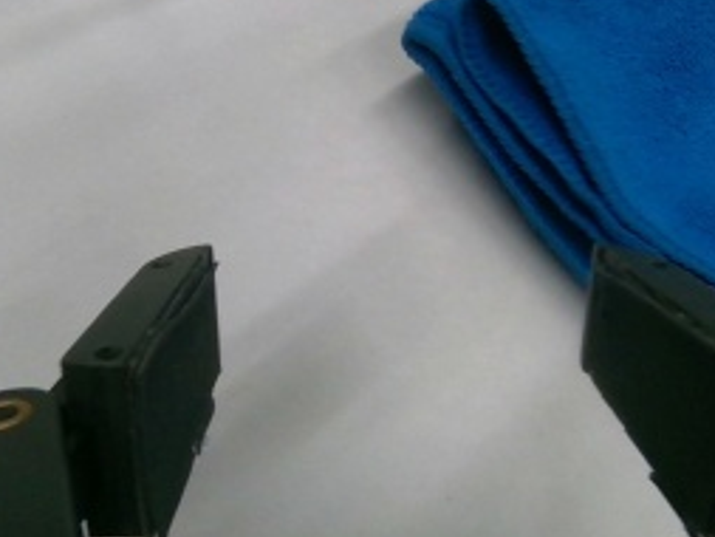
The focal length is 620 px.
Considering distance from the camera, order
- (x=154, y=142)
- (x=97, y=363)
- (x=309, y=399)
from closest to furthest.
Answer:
(x=97, y=363) → (x=309, y=399) → (x=154, y=142)

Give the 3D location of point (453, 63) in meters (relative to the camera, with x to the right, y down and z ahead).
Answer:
(0.027, -0.058, 0.171)

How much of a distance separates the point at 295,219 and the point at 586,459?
0.304ft

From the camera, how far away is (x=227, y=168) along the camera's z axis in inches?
6.48

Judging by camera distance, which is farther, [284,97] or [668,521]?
[284,97]

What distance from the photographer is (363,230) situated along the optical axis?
164 mm

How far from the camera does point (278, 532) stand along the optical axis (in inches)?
5.08

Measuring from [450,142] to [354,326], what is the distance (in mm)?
66

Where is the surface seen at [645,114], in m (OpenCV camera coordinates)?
(0.084, -0.045, 0.179)

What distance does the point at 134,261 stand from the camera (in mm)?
149

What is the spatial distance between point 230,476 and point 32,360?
5.1 centimetres

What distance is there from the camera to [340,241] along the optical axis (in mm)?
161

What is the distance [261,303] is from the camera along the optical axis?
5.90 inches

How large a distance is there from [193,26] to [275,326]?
0.10 m

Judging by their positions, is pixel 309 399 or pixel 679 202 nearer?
pixel 309 399

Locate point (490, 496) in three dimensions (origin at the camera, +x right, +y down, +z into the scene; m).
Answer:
(0.030, 0.051, 0.140)

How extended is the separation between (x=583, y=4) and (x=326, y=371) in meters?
0.14

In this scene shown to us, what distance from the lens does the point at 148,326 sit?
0.07 metres

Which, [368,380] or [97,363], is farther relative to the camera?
[368,380]

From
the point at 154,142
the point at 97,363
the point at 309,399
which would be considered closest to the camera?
the point at 97,363

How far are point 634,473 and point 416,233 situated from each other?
7.9 centimetres

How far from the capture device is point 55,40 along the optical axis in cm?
17.3

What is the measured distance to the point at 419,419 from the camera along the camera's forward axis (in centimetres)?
14.5
